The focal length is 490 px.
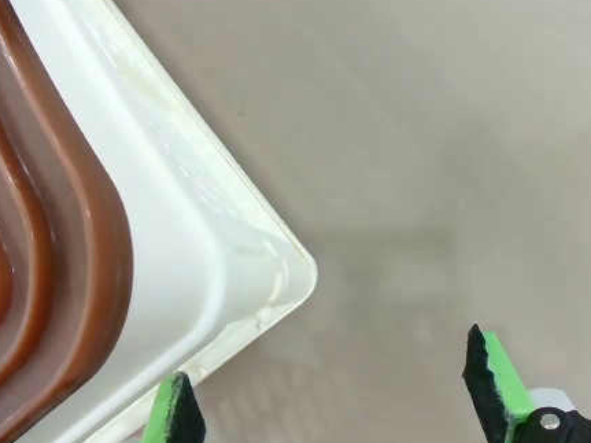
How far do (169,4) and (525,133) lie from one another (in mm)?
222

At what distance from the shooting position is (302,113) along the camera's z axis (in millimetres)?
258

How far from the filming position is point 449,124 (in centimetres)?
24.6

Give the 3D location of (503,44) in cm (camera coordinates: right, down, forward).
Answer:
(11.4, -9.9, 24.7)

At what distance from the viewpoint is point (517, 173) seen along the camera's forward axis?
0.237 m

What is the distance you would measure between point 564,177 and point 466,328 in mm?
95

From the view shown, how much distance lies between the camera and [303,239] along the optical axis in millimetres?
250

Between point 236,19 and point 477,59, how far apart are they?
13.8 centimetres

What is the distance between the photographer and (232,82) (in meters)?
0.267

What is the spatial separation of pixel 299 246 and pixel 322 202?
25 mm

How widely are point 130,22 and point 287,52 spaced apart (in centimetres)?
10.5

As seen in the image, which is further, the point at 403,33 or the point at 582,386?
the point at 403,33

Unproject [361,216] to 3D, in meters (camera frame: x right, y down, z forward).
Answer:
(0.033, -0.003, 0.247)

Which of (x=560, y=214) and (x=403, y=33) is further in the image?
(x=403, y=33)

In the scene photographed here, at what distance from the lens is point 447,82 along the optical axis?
0.249 meters

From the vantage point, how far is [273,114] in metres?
0.261

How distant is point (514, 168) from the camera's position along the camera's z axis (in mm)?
238

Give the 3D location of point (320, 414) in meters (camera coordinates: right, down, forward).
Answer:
(0.012, 0.098, 0.237)

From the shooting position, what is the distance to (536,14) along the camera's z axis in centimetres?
24.6

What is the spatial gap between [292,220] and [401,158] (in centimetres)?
6.4
